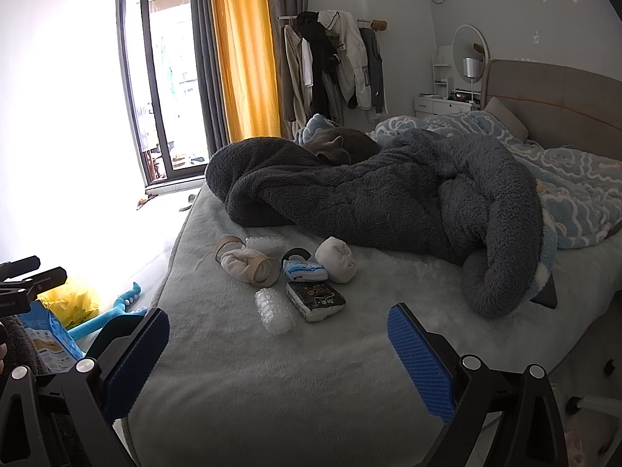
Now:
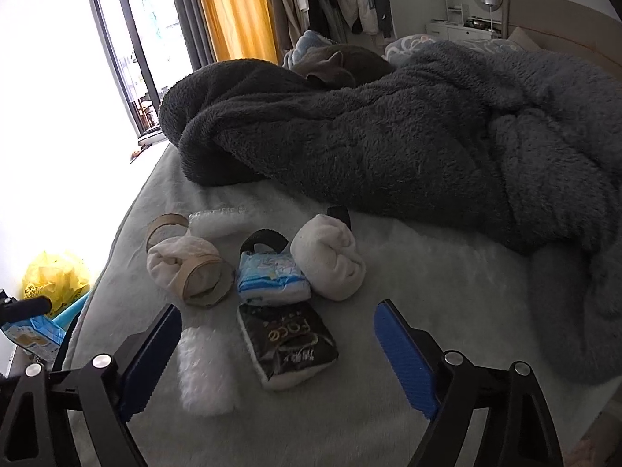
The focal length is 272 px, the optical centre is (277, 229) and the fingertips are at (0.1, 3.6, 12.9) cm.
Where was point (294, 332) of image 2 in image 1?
[321, 291]
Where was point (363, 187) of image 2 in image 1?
[355, 228]
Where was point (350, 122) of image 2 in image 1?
[347, 189]
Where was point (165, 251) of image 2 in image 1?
[239, 253]
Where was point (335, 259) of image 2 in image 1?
[341, 256]
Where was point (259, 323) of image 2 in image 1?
[302, 288]
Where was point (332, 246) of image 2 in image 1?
[339, 250]
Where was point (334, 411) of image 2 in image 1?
[346, 331]
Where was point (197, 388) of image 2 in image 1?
[274, 312]
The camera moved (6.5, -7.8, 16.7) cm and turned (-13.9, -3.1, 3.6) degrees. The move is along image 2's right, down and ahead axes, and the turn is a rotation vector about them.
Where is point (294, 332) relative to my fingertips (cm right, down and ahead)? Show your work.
Same point in image 1: (321, 291)
Lens distortion: small
Without the rotation = (321, 291) rotated by (13.9, 3.1, -3.6) degrees = (337, 221)
Shift in y = 221 - 332 = -111 px
Pixels from centre = 221 - 229 = -8 px
Depth = (focal length * move down - pixels from centre * move ahead) / shift = (272 * (-7.8) - (-8) * 16.7) / (-111) = (-2121.6 - (-133.6)) / (-111) = -1988 / (-111) = 17.9 cm
Right of the camera ~ 1.2 cm
Down from the camera ~ 7.2 cm
From the fingertips = (right, down, depth) - fingertips = (1.2, 7.2, 17.9) - (0.1, 3.6, 12.9) = (1.1, 3.6, 5.0) cm
Between the fingers? no
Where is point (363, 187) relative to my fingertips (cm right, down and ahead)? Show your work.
Same point in image 1: (355, 228)
Lens distortion: too large to triangulate
Estimated depth ~ 27.8 cm
Right of the camera ~ 9.2 cm
Down from the camera ~ -4.5 cm
From the fingertips = (right, down, depth) - fingertips = (9.2, -4.5, 27.8) - (0.1, 3.6, 12.9) = (9.1, -8.1, 14.9) cm
Between the fingers? no
